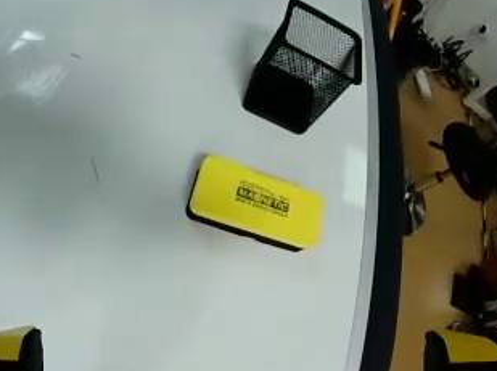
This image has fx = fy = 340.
The camera is separated from the yellow eraser at x=237, y=198 by 26.7 centimeters.
Lengthwise, the yellow eraser at x=237, y=198 comes in at around 11.0 centimeters.
